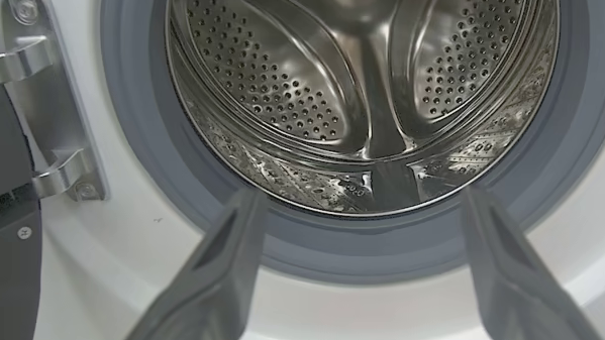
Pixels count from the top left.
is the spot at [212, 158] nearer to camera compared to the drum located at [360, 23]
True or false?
true
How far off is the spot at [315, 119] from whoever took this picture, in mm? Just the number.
791
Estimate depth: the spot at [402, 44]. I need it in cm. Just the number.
73.0
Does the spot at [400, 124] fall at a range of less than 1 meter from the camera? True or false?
true
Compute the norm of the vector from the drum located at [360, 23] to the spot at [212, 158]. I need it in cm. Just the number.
37.3
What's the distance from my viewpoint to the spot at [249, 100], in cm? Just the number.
78.4
